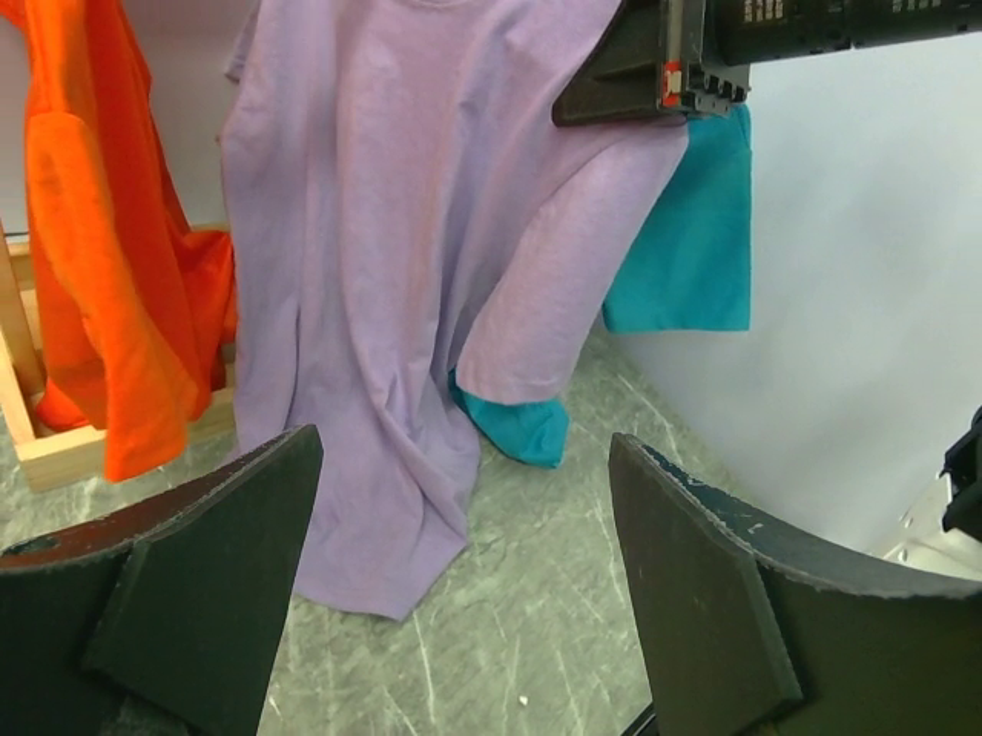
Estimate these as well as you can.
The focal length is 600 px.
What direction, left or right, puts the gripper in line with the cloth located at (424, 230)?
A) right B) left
B)

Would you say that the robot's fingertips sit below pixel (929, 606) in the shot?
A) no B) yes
A)

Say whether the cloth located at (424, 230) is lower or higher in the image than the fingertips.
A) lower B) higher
B)

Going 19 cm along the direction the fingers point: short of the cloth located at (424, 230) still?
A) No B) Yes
B)

